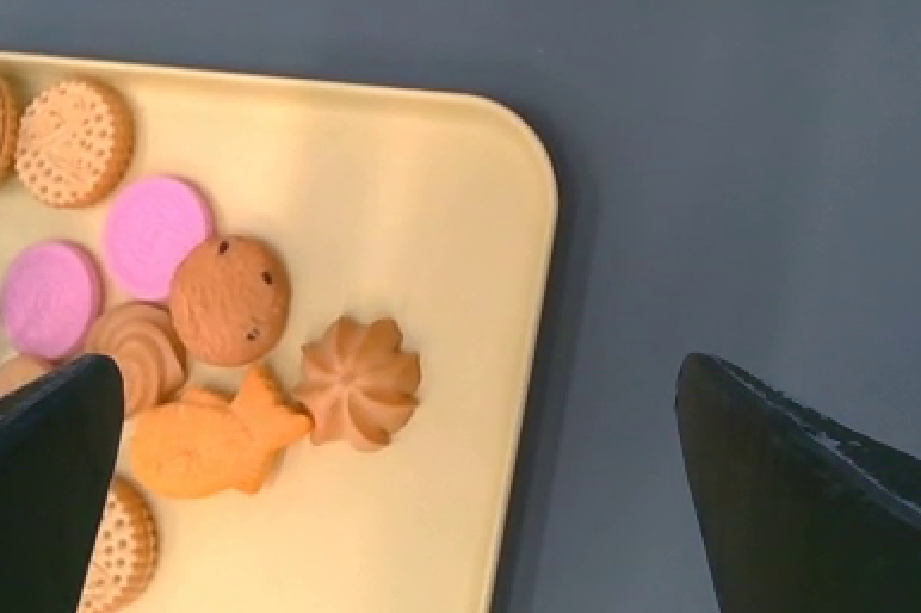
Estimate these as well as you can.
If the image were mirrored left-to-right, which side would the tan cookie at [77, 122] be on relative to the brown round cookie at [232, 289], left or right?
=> right
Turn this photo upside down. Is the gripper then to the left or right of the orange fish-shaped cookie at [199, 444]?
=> left
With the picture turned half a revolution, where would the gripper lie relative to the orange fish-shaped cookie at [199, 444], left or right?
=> left
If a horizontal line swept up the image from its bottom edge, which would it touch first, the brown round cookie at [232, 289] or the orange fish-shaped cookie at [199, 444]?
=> the orange fish-shaped cookie
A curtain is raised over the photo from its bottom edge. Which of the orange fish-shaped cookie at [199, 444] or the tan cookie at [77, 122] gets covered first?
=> the orange fish-shaped cookie
